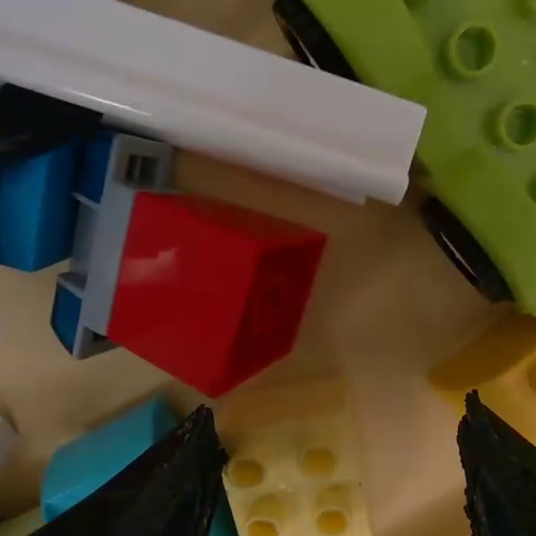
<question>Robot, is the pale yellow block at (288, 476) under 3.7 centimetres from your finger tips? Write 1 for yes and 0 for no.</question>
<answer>1</answer>
